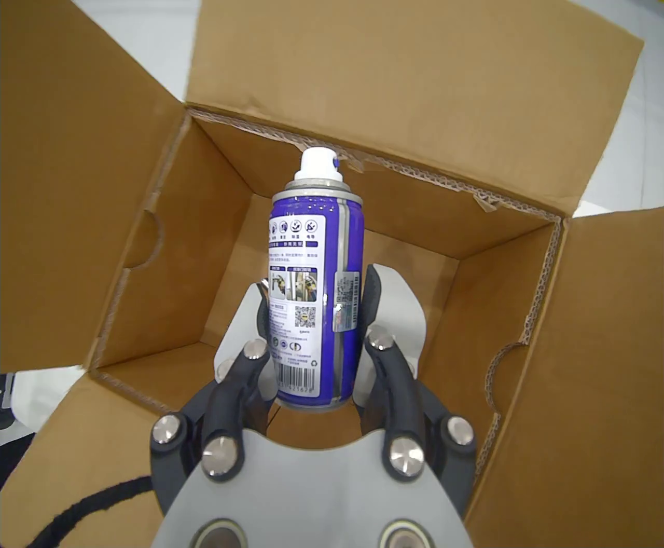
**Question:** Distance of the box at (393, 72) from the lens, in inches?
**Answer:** 6.1

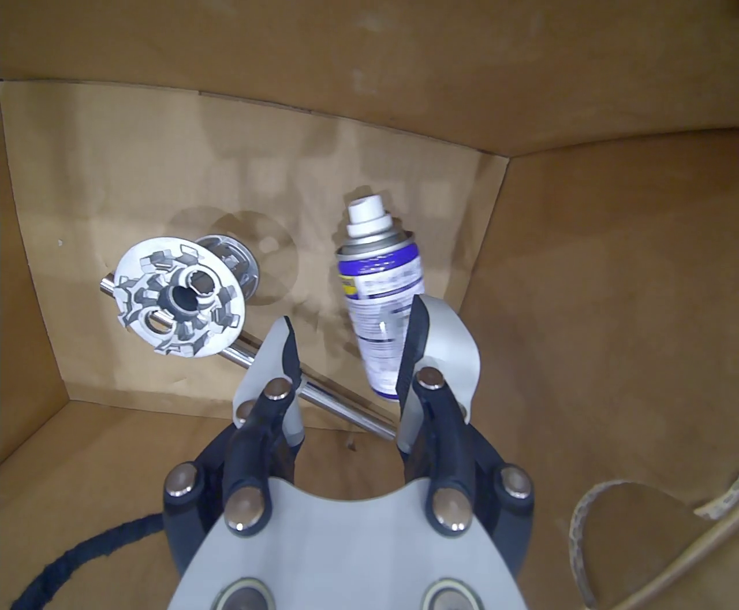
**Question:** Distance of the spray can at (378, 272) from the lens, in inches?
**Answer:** 5.5

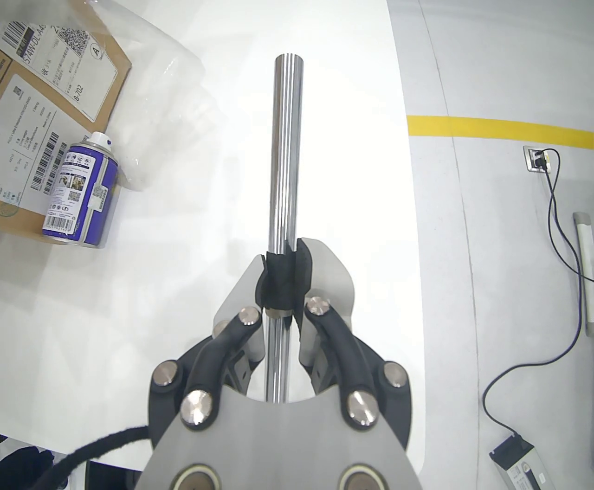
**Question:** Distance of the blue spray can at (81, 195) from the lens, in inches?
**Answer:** 7.9

